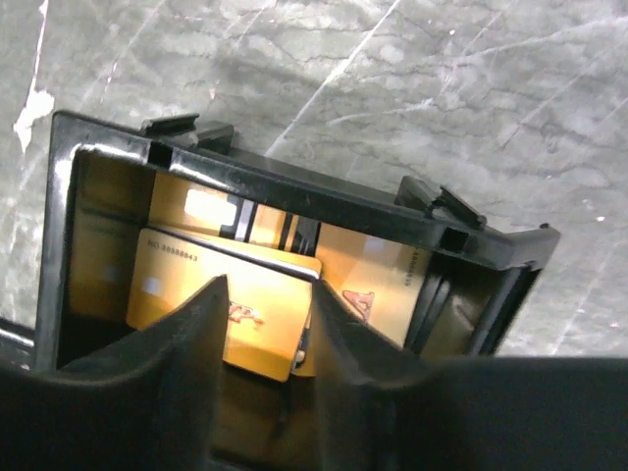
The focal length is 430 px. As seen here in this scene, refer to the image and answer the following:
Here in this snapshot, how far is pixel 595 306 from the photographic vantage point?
216 millimetres

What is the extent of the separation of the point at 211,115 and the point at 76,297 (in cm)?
9.8

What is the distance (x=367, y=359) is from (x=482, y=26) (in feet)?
0.524

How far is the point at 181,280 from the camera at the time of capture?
18.6 centimetres

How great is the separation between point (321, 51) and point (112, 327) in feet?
0.500

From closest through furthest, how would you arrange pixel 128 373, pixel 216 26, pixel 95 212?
pixel 128 373, pixel 95 212, pixel 216 26

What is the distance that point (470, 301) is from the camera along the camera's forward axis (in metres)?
0.149

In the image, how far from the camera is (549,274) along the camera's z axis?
211 mm

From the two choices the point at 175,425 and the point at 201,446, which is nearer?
the point at 175,425

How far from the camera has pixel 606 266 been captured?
20.9cm

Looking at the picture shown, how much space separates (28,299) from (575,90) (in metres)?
0.293

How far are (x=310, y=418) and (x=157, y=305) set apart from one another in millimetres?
86

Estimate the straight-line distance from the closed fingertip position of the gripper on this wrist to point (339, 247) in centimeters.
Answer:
4.0

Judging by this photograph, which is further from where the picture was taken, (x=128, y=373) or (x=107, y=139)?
(x=107, y=139)

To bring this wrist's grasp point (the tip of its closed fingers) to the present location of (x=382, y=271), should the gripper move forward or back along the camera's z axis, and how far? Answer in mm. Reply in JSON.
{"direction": "forward", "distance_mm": 30}

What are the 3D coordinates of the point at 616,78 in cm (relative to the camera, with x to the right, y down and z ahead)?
(12.5, -6.5, 18.4)

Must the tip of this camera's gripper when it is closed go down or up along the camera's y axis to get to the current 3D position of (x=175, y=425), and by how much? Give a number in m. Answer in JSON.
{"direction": "down", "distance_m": 0.019}

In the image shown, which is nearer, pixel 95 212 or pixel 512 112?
pixel 95 212

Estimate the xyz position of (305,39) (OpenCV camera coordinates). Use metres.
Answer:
(-0.004, -0.084, 0.183)

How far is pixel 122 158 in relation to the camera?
0.402ft

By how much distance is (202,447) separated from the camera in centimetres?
10.8

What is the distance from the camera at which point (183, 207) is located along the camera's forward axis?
180mm

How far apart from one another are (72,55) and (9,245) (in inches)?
4.31

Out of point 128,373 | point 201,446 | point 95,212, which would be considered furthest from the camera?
point 95,212

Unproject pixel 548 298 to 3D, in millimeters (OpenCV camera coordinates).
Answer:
(114, 31, 216)

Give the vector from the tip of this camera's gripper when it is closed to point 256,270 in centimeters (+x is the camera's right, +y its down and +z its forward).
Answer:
(-0.8, -0.3, 3.1)

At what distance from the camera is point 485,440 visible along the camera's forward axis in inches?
1.23
